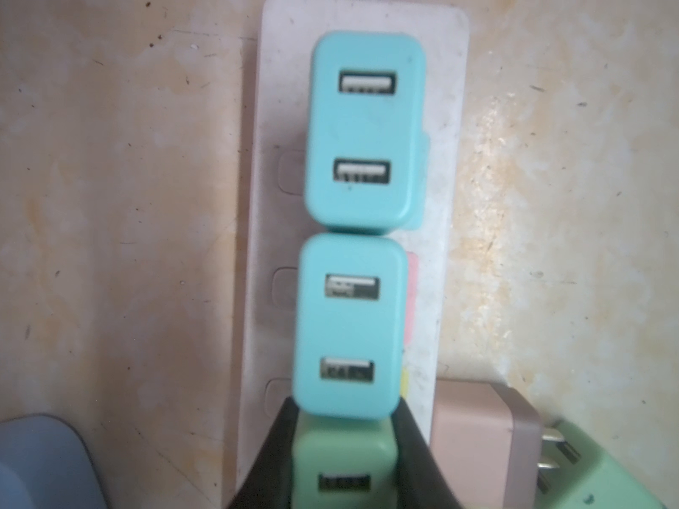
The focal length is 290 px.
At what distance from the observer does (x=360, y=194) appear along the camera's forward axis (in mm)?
63

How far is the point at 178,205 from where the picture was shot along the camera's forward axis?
0.142 m

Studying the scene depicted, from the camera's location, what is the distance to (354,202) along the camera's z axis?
0.063m

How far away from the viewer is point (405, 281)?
66 mm

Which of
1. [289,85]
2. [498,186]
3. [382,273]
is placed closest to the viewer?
[382,273]

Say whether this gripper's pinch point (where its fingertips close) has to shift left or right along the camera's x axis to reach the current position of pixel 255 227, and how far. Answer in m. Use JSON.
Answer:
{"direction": "left", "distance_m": 0.033}

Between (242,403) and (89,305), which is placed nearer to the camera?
(242,403)

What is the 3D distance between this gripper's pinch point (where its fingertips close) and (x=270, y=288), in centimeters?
5.0

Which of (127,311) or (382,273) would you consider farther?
(127,311)

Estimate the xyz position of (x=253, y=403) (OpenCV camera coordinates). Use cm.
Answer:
(-3.4, 5.6, 11.6)

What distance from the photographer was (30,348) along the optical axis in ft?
0.497

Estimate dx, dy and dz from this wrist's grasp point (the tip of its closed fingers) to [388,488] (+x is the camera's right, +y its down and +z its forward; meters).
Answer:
(0.011, 0.002, -0.027)

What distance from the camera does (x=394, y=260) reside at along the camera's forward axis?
6.5 cm

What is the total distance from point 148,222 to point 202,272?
0.035m

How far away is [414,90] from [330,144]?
2.1cm

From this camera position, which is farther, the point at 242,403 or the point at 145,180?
the point at 145,180

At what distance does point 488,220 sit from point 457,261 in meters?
0.023

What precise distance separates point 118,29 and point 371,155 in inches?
6.17

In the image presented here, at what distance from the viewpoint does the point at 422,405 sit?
114 millimetres

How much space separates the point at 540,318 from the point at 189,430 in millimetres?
185

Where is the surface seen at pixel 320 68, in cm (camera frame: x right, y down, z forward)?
(-0.4, -3.8, 6.2)

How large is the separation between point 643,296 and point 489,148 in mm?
100

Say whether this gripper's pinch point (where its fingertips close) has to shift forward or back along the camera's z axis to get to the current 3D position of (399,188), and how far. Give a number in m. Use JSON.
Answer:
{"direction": "back", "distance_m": 0.032}

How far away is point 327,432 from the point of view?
68 millimetres

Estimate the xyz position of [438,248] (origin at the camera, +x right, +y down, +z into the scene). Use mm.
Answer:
(38, -2, 109)

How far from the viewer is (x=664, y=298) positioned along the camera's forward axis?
134 mm

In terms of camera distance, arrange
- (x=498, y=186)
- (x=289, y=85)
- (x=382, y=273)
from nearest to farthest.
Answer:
1. (x=382, y=273)
2. (x=289, y=85)
3. (x=498, y=186)
